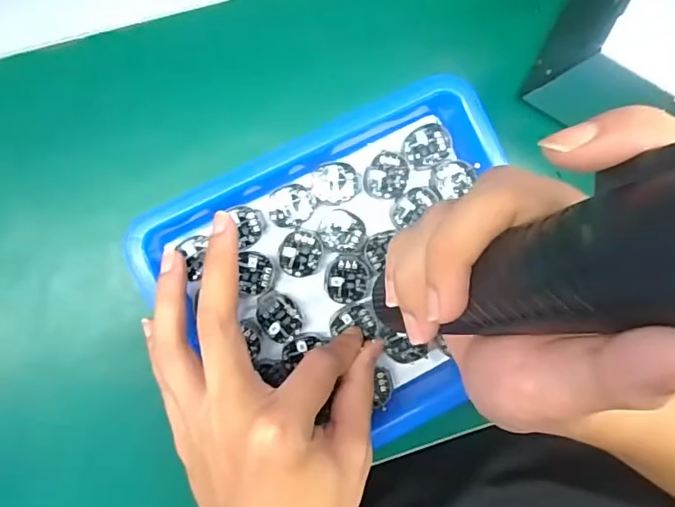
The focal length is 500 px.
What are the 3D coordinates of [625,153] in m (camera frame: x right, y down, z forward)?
(0.070, -0.024, 0.127)

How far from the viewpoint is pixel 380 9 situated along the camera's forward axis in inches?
12.65

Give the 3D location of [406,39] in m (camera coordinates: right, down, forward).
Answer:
(0.044, -0.138, 0.327)

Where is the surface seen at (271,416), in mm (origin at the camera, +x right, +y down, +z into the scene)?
(-28, 69, 211)

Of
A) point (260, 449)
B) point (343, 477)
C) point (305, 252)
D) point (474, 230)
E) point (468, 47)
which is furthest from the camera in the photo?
point (468, 47)

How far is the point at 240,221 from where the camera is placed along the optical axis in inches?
11.07

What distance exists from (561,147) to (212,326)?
158mm

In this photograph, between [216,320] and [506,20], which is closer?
[216,320]

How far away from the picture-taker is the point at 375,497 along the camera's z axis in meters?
0.288

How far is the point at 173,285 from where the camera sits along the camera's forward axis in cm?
24.3

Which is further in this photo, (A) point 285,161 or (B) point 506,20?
(B) point 506,20

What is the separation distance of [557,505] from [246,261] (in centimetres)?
20.3

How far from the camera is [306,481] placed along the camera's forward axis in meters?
0.213

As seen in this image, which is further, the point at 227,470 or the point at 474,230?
the point at 227,470

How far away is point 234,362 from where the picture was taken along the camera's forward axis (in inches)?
8.77

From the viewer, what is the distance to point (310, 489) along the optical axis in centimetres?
21.3

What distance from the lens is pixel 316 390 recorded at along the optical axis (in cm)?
23.3

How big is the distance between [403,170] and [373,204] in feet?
0.088

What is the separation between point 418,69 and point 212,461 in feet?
0.858

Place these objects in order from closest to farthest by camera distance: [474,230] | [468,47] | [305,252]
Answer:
[474,230] → [305,252] → [468,47]

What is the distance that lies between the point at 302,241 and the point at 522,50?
18.2 cm

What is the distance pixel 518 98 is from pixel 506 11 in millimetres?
60

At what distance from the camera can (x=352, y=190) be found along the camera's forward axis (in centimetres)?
29.5
